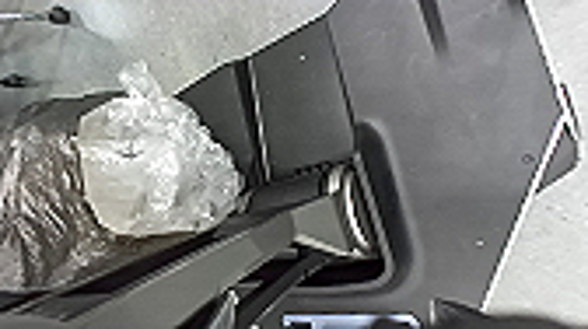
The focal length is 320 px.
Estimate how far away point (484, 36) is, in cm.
36.8
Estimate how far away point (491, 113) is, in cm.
37.0
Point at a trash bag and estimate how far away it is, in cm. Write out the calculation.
Location: (162, 176)
Edge pixels: (98, 220), (199, 119)
Span in pixels = sqrt((199 - 98)^2 + (220 - 119)^2) = 143 px
Physical span: about 16.5 cm
Distance from the camera = focal length * physical span / span in pixels = 320 * 16.5 / 143 = 36.9 cm
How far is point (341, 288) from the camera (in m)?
0.425
